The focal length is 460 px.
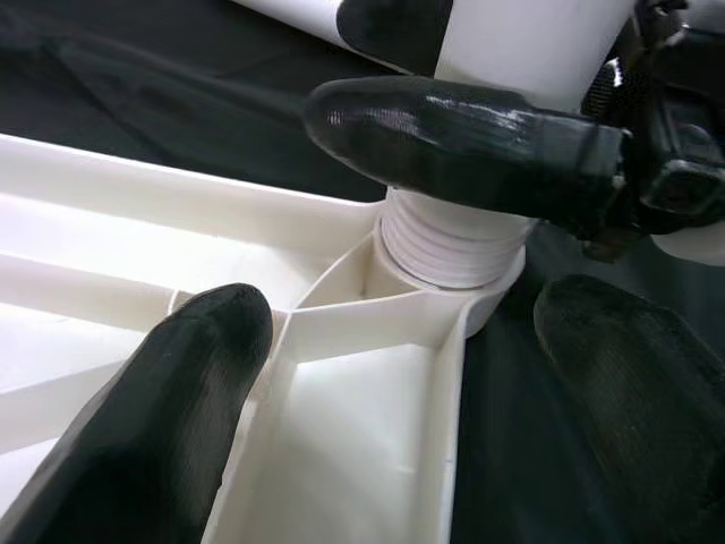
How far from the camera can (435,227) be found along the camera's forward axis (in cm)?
15.4

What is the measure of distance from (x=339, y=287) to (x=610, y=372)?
0.359 feet

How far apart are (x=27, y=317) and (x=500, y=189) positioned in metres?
0.177

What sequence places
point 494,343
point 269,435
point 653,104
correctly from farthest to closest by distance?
point 494,343 → point 269,435 → point 653,104

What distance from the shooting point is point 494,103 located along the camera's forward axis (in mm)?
85

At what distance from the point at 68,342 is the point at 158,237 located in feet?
0.181

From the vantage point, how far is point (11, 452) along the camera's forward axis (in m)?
0.147

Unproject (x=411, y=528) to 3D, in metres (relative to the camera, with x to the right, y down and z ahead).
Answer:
(0.014, 0.084, 0.150)

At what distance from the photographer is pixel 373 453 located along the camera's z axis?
15.6 centimetres

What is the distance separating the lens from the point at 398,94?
89 mm

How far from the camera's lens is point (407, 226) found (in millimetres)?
161

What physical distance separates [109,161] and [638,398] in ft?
0.642

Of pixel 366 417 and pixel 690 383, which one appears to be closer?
pixel 690 383

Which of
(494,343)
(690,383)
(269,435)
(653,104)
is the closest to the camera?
(690,383)

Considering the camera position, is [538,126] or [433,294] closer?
[538,126]

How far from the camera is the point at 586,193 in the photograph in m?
0.088

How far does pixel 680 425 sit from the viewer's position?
61 mm

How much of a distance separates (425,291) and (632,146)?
8.4cm

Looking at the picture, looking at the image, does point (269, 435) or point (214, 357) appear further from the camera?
point (269, 435)

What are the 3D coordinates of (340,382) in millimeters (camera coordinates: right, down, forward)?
(-10, 40, 165)

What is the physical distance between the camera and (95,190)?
0.194 metres

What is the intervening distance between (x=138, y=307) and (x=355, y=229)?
88 mm

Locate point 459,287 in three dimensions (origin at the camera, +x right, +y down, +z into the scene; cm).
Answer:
(3.3, 0.6, 16.7)
